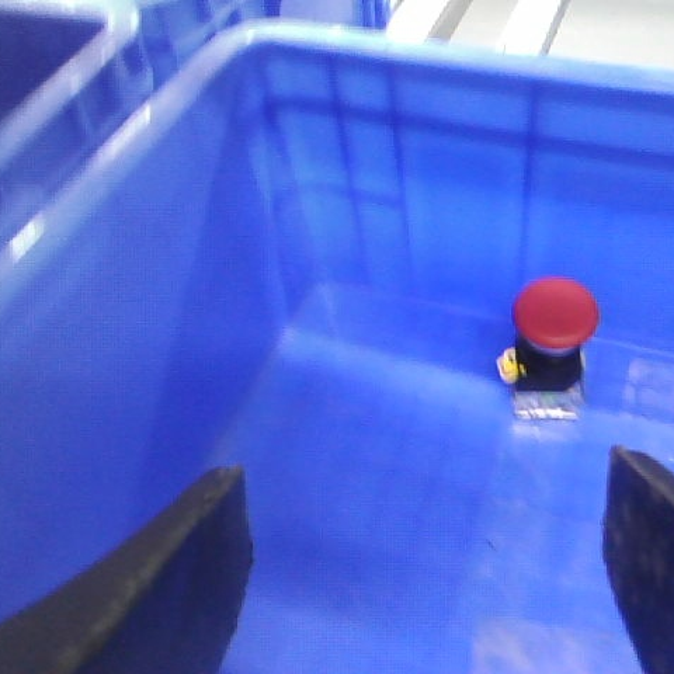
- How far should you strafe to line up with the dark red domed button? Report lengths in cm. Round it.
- Looks like 6 cm to the right.
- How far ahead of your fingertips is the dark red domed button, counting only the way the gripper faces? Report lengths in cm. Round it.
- 20 cm.
